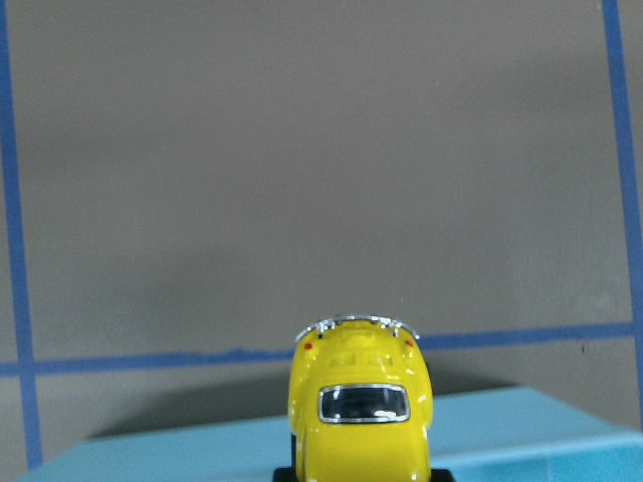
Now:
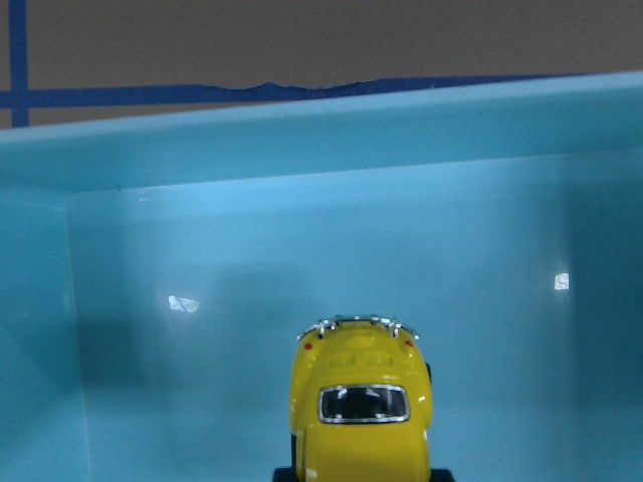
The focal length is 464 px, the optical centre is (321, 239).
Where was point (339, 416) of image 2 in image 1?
moved
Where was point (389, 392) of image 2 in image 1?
moved
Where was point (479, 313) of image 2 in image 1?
out of view
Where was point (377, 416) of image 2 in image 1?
moved
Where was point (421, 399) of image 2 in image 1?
moved
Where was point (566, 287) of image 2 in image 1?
out of view
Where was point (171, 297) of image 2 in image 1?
out of view
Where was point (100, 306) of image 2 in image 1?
out of view
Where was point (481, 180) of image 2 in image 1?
hidden
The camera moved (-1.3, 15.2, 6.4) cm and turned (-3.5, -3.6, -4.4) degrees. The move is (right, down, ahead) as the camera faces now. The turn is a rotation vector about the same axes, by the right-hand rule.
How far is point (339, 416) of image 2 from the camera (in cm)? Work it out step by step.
In image 1: it moved, so can't triangulate
Depth by eye ≈ 12.7 cm
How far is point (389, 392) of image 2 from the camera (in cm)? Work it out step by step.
In image 1: it moved, so can't triangulate
Depth by eye ≈ 13.0 cm
